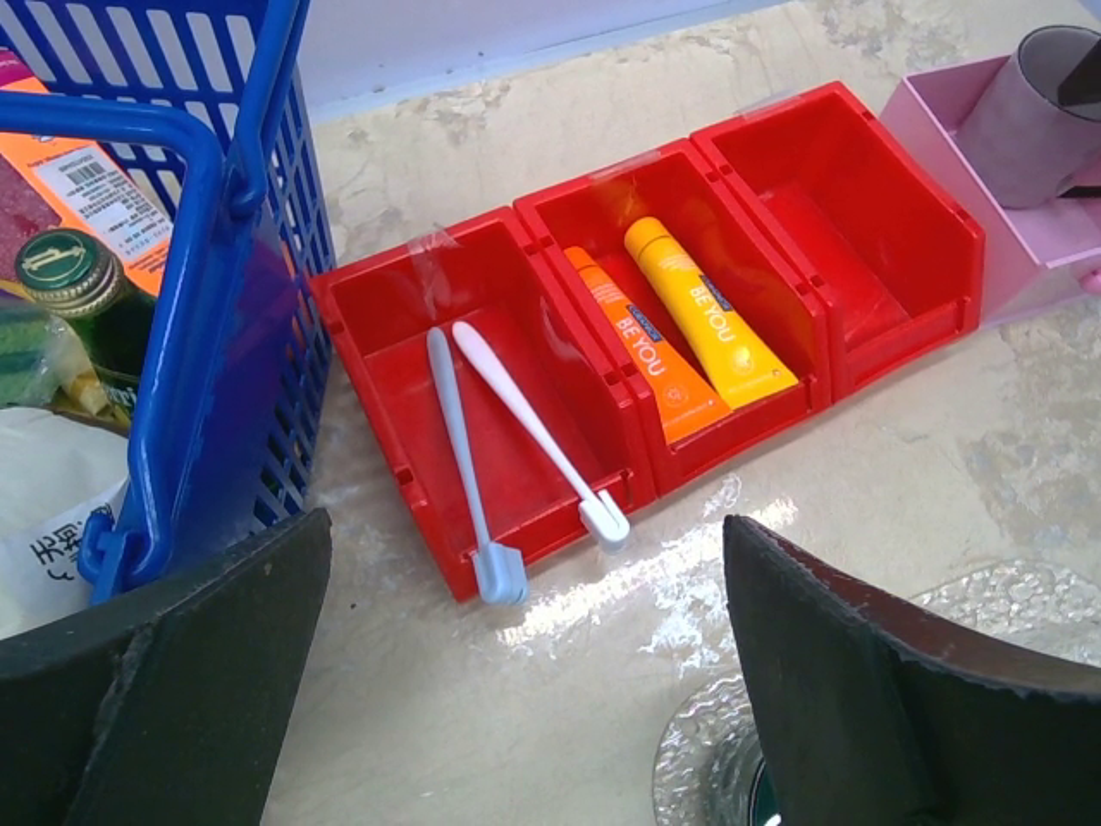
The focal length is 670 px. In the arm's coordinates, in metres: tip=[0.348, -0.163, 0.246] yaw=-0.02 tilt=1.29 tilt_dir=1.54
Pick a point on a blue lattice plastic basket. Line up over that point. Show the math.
Blue lattice plastic basket: pixel (184, 86)
Spot straight below the gripper: (530, 653)
Offset right in the picture ≈ -0.169 m
Offset up in the picture ≈ 0.238 m
Picture right, in the arm's axes = (cos(yaw), sin(yaw)) = (cos(-0.02), sin(-0.02)) = (1.000, -0.020)
Picture up, in the arm's axes = (-sin(yaw), cos(yaw)) = (0.020, 1.000)
Move = offset right × picture right + offset up × picture up = -0.169 × (1.000, -0.020) + 0.238 × (0.020, 1.000) = (-0.164, 0.241) m
Target = tip + move = (0.348, -0.163) + (-0.164, 0.241) = (0.184, 0.078) m
Length of the move = √((-0.164)² + 0.241²) = 0.292 m
Lined up before moving (within 0.02 m)? 0.292 ≥ 0.02, so no
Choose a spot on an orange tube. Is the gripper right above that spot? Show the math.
Orange tube: pixel (690, 405)
Spot straight below the gripper: (530, 653)
Offset right in the picture ≈ 0.086 m
Offset up in the picture ≈ 0.125 m
Picture right, in the arm's axes = (cos(yaw), sin(yaw)) = (cos(-0.02), sin(-0.02)) = (1.000, -0.020)
Picture up, in the arm's axes = (-sin(yaw), cos(yaw)) = (0.020, 1.000)
Move = offset right × picture right + offset up × picture up = 0.086 × (1.000, -0.020) + 0.125 × (0.020, 1.000) = (0.088, 0.123) m
Target = tip + move = (0.348, -0.163) + (0.088, 0.123) = (0.436, -0.040) m
Length of the move = √(0.088² + 0.123²) = 0.151 m
Lined up (within 0.02 m)? 0.151 ≥ 0.02, so no
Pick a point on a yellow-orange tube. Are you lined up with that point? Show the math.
Yellow-orange tube: pixel (740, 362)
Spot straight below the gripper: (530, 653)
Offset right in the picture ≈ 0.117 m
Offset up in the picture ≈ 0.152 m
Picture right, in the arm's axes = (cos(yaw), sin(yaw)) = (cos(-0.02), sin(-0.02)) = (1.000, -0.020)
Picture up, in the arm's axes = (-sin(yaw), cos(yaw)) = (0.020, 1.000)
Move = offset right × picture right + offset up × picture up = 0.117 × (1.000, -0.020) + 0.152 × (0.020, 1.000) = (0.120, 0.150) m
Target = tip + move = (0.348, -0.163) + (0.120, 0.150) = (0.468, -0.013) m
Length of the move = √(0.120² + 0.150²) = 0.192 m
Lined up (within 0.02 m)? 0.192 ≥ 0.02, so no
